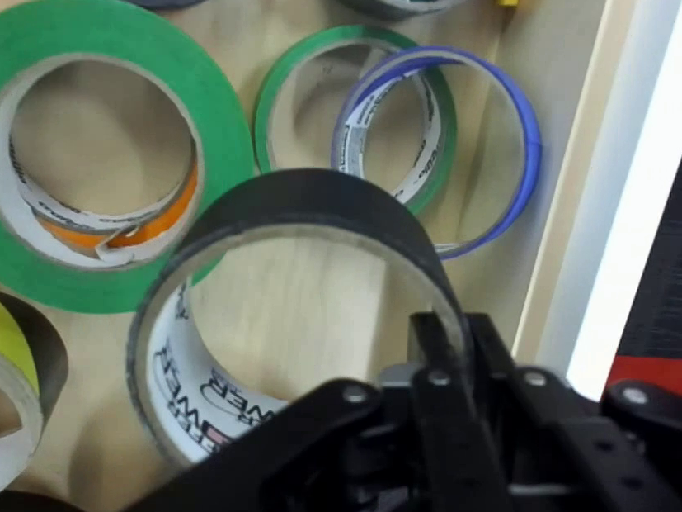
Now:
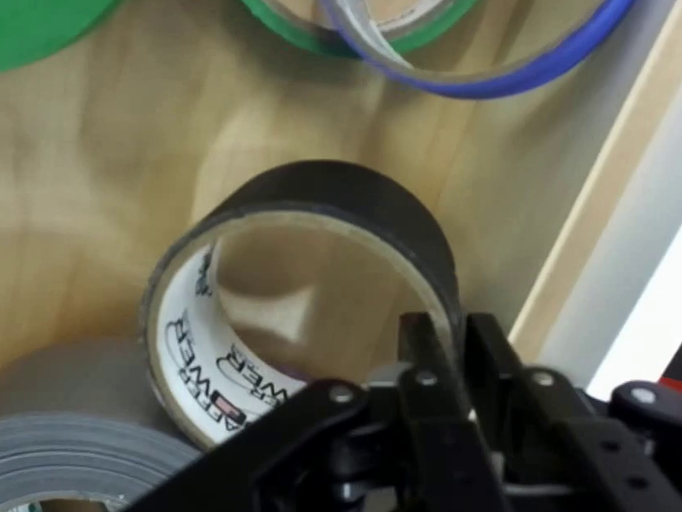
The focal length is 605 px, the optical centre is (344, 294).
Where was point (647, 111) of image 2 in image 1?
[548, 260]
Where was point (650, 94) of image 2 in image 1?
[548, 251]
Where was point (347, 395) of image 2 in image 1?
on the gripper
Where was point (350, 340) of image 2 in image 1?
hidden
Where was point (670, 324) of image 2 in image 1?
[588, 383]
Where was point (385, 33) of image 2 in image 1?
hidden
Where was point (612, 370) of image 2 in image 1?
hidden
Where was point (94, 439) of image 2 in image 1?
hidden
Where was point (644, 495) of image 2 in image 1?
on the gripper
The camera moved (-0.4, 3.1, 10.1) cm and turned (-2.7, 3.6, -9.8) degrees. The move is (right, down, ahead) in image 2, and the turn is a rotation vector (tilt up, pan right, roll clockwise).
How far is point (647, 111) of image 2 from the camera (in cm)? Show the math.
Same point in image 1: (548, 260)
Lens distortion: small
Without the rotation = (548, 260) rotated by (2.7, -3.6, 9.8) degrees = (512, 264)
Shift in y = 264 - 111 = 153 px
Pixels from centre = 264 - 294 = -30 px
Depth = (focal length * move down - pixels from centre * move ahead) / shift = (605 * 3.1 - (-30) * 10.1) / 153 = (1875.5 - (-303)) / 153 = 2178.5 / 153 = 14.2 cm
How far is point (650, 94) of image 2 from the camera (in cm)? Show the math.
Same point in image 1: (548, 251)
Lens distortion: small
Without the rotation = (548, 251) rotated by (2.7, -3.6, 9.8) degrees = (514, 255)
Shift in y = 255 - 94 = 161 px
Pixels from centre = 255 - 294 = -39 px
Depth = (focal length * move down - pixels from centre * move ahead) / shift = (605 * 3.1 - (-39) * 10.1) / 161 = (1875.5 - (-393.9)) / 161 = 2269.4 / 161 = 14.1 cm
